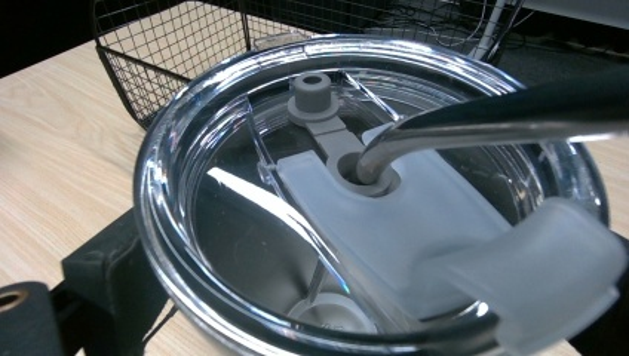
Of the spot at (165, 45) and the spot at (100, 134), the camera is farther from the spot at (165, 45).
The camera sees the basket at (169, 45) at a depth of 51 cm.
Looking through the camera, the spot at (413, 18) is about 198 cm away.
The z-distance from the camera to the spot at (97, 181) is 32 cm.
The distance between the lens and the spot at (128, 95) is 36 cm.
